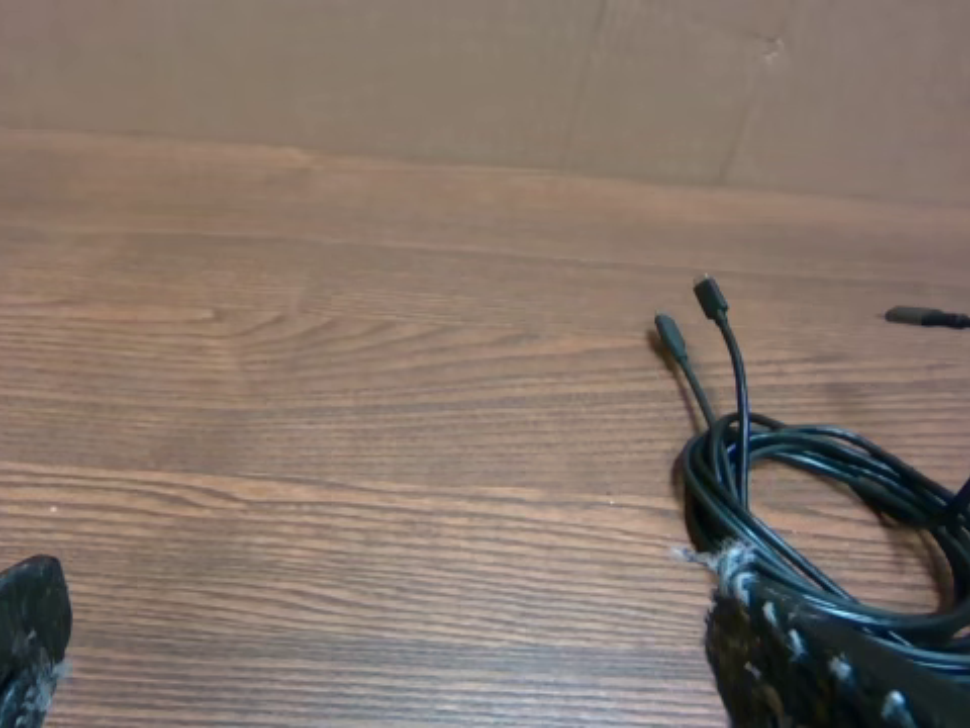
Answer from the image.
> Range to the small plug at x=667, y=332? Give it in centimetres. Roughly is fine. Don't use digits.
Thirty-eight centimetres.
> The small plug at x=667, y=332 sideways from the fingers: how far? Give it in centimetres. Roughly is fine. Don't use digits.
Fifteen centimetres right.
